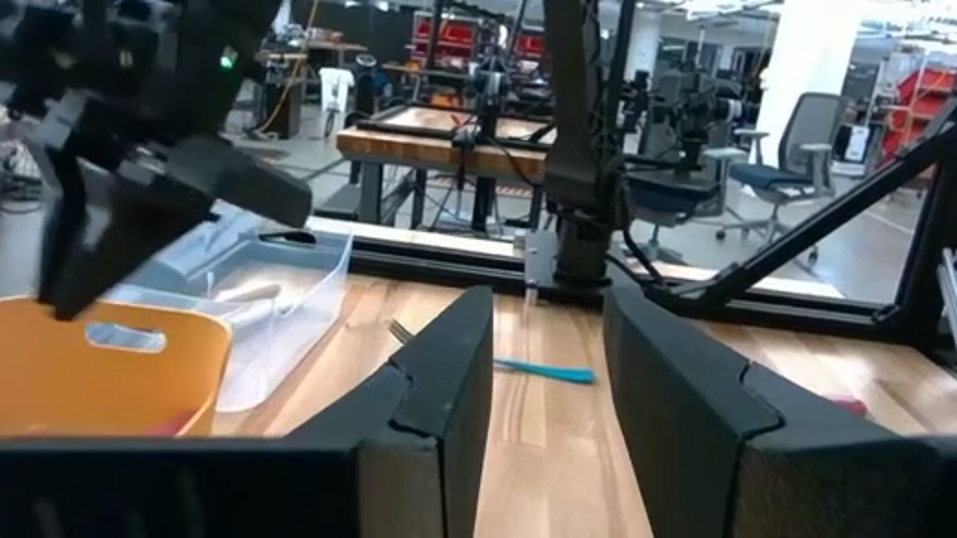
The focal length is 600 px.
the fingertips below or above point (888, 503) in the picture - Above.
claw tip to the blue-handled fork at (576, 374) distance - 39.8 cm.
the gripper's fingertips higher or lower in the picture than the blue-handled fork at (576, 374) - Higher.
